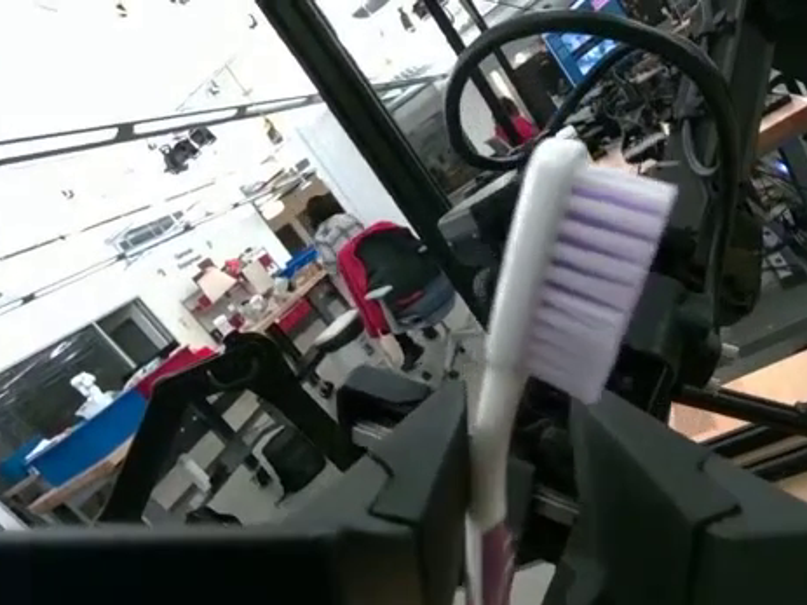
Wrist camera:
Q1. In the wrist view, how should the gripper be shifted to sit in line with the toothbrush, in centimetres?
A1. 0.6 centimetres to the right, 4.1 centimetres up

